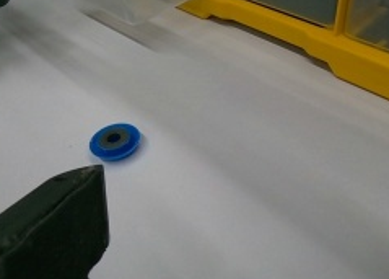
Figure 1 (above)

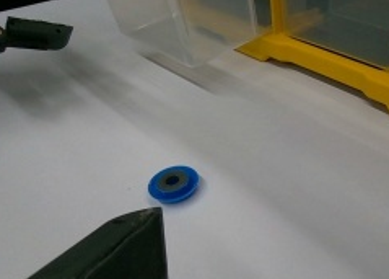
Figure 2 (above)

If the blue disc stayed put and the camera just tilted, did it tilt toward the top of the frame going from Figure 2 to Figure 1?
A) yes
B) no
B)
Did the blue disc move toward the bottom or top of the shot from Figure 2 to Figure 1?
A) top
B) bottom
A)
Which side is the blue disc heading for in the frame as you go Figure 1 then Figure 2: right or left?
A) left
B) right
B)
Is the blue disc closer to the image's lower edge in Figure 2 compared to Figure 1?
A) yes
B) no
A)
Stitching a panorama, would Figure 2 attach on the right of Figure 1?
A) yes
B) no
B)
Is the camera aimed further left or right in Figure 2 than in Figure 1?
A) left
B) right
A)
